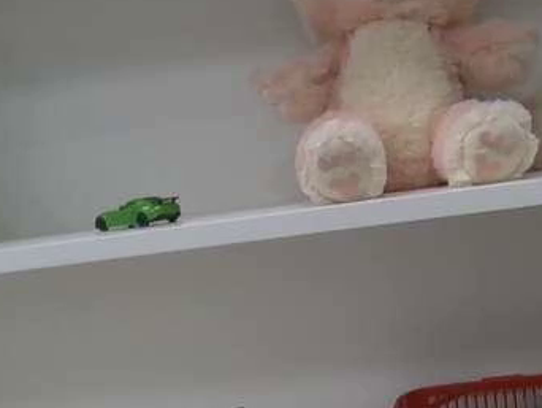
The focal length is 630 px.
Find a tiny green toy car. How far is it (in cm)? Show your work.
Pixel: (141, 211)
Edges: (99, 217), (179, 207)
Apparent size = sqrt((179 - 99)^2 + (217 - 207)^2) = 81 px
Real size: about 7.3 cm
Depth = focal length * real size / apparent size = 630 * 7.3 / 81 = 56.8 cm
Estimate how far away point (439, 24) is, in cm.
55.5
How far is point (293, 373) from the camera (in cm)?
72.9
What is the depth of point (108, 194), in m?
0.708
